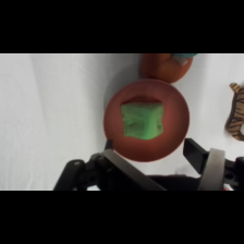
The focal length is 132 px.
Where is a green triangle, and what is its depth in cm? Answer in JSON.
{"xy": [143, 121], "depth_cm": 28.8}
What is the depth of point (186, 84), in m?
0.306
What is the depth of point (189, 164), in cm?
36.9
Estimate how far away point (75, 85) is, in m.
0.298
